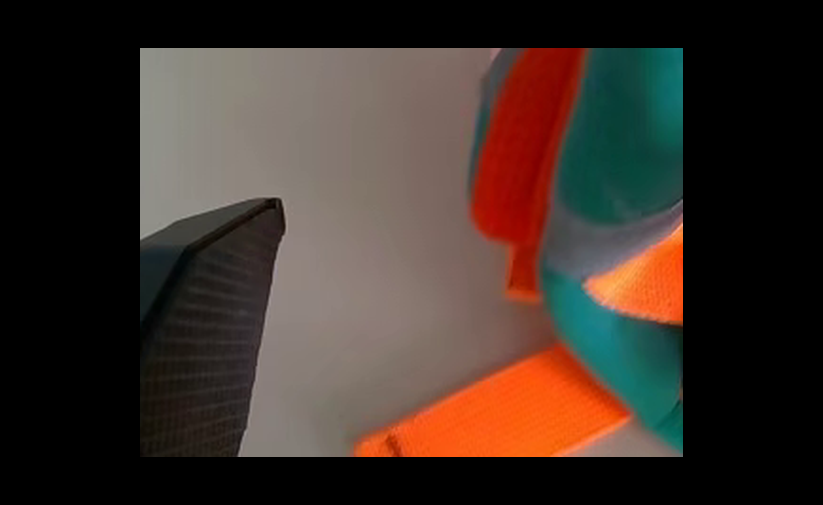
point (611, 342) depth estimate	0.15 metres.
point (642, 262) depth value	0.13 metres.
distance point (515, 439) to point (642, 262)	0.07 metres.
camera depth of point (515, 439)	0.18 metres.
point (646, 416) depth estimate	0.17 metres.
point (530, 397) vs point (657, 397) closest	Point (657, 397).
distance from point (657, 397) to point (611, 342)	0.02 metres.
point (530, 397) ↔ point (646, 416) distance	0.03 metres.
